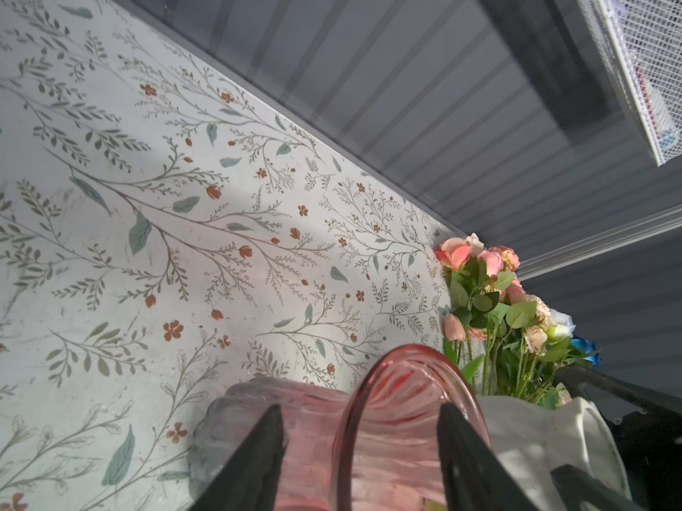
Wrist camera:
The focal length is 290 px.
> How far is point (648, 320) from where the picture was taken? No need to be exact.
61 cm
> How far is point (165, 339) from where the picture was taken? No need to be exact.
27 cm
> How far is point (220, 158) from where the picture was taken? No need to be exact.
36 cm
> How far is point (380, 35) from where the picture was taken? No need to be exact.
40 cm
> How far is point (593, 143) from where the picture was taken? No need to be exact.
50 cm
